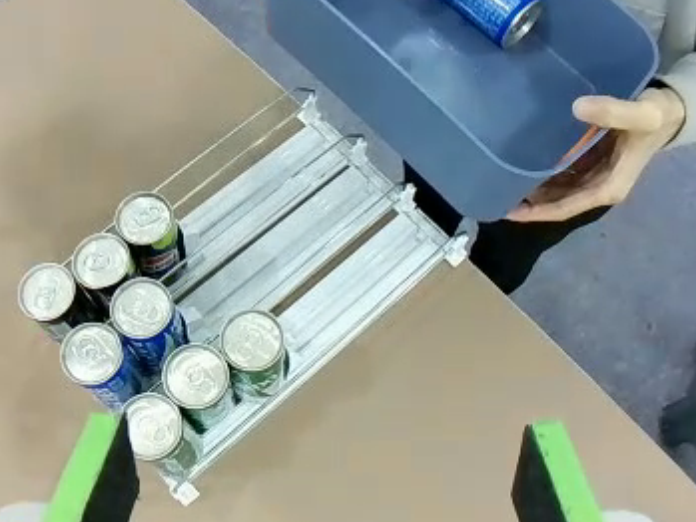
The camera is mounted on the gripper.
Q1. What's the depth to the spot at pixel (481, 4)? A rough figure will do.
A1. It's 562mm away.

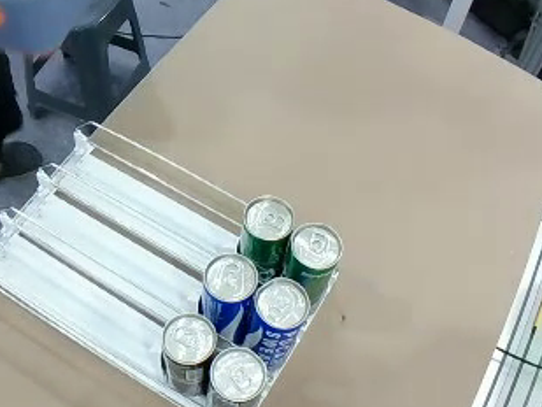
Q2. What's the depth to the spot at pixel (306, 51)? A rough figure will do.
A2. It's 963mm away.

